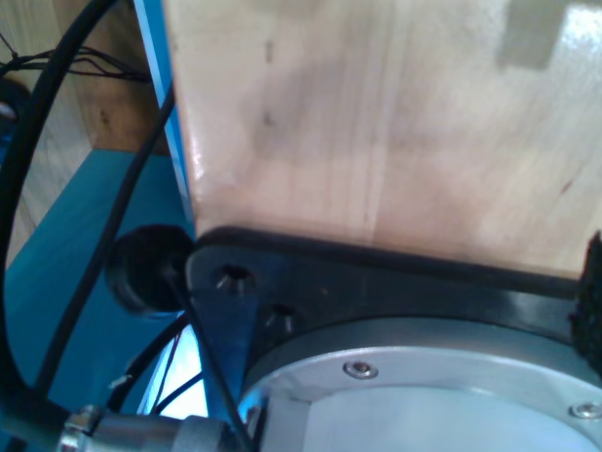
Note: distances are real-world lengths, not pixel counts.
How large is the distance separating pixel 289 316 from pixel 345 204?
36 millimetres

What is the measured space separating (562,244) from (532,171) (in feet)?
0.064

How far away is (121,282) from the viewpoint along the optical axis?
0.140 metres

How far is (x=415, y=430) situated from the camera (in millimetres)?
141

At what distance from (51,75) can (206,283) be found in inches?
6.90

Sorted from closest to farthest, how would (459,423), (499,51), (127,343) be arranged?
(499,51), (459,423), (127,343)

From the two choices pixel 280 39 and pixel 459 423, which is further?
pixel 459 423

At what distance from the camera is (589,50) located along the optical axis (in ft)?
0.297

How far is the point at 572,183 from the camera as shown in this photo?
0.107 meters

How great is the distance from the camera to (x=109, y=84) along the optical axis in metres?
1.079

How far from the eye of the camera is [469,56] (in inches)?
3.71

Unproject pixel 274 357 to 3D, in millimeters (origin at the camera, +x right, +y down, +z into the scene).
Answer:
(-7, 33, 150)

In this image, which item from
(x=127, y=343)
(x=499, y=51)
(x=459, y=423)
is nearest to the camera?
(x=499, y=51)

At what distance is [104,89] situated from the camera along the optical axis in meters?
1.091

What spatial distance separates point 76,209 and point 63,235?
5.9cm

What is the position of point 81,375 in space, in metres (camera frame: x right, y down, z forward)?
(-0.311, 0.212, 0.842)

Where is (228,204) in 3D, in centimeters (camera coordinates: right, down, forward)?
(-1.6, -0.5, 12.7)

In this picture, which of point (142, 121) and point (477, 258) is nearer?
point (477, 258)

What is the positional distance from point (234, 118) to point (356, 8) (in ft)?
0.102

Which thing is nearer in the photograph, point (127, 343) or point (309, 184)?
point (309, 184)

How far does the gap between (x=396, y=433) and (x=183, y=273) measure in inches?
2.53

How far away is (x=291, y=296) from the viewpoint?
0.451 ft

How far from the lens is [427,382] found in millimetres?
138
